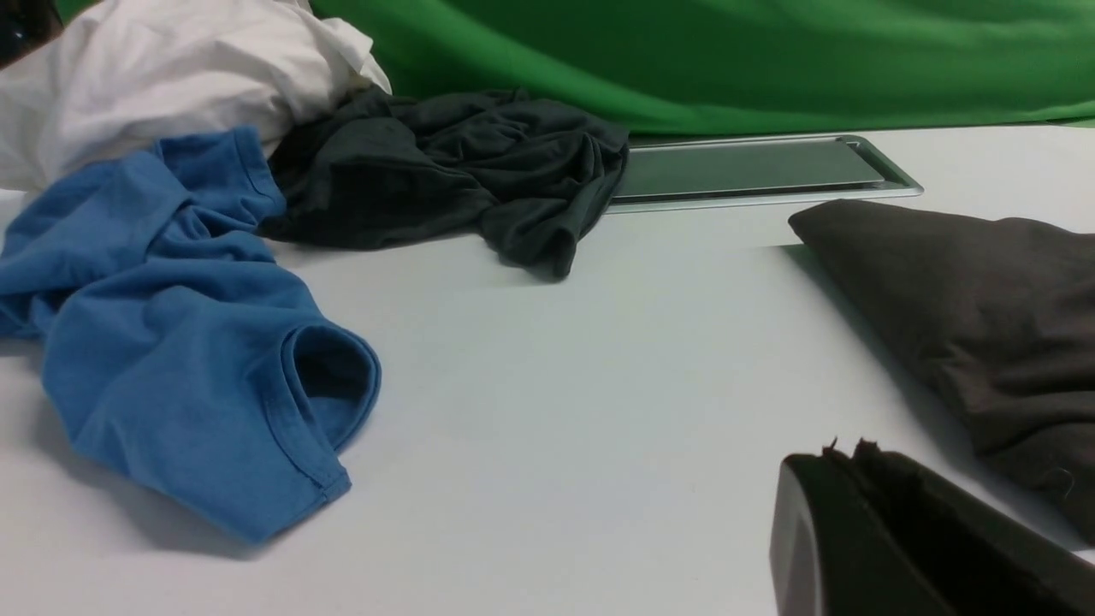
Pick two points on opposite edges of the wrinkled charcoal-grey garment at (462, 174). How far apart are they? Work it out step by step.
Real size: about 24.1 cm
Opposite edges: (277, 149), (614, 195)
Size in the image = sqrt((614 - 277)^2 + (195 - 149)^2) = 340 px
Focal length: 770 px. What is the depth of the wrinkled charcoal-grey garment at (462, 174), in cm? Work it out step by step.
Depth = focal length * real size / size in the image = 770 * 24.1 / 340 = 54.6 cm
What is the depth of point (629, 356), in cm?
41.1
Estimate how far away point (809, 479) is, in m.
0.106
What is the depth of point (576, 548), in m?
0.304
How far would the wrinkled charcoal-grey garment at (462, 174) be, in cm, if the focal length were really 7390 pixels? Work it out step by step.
Depth = focal length * real size / size in the image = 7390 * 24.1 / 340 = 523.8 cm
